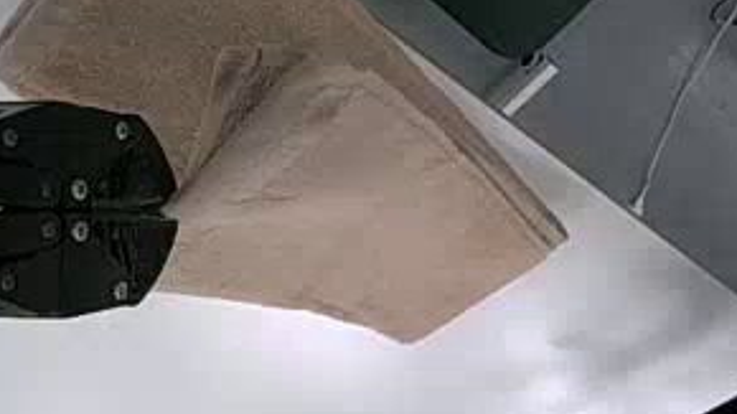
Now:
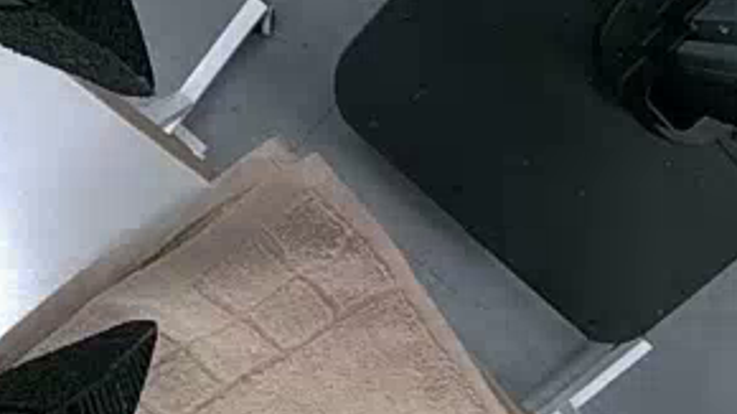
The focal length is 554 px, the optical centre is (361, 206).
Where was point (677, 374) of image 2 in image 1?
[579, 97]
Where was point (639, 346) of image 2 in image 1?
[547, 69]
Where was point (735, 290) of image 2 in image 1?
[635, 12]
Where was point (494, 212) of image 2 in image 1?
out of view
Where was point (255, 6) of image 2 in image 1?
out of view
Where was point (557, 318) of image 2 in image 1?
[475, 53]
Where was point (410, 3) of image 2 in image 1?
out of view
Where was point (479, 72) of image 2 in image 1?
out of view
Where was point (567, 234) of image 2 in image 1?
out of view
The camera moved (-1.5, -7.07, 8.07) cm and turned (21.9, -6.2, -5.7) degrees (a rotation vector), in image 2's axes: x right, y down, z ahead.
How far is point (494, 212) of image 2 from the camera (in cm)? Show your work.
Same point in image 1: out of view, so can't triangulate
Depth by eye ≈ 74.0 cm
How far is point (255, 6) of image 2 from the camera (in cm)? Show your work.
Same point in image 1: out of view, so can't triangulate
Depth by eye ≈ 89.9 cm
